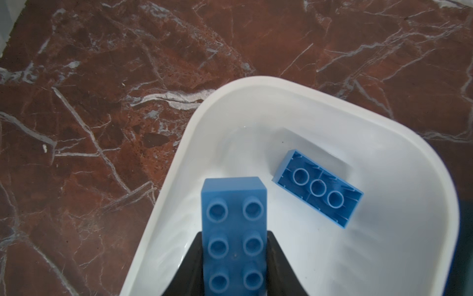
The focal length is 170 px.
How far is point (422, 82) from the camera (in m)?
0.162
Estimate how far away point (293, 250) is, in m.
0.152
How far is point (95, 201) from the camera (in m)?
0.171
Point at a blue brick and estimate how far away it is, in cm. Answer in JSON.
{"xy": [234, 197], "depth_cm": 7.6}
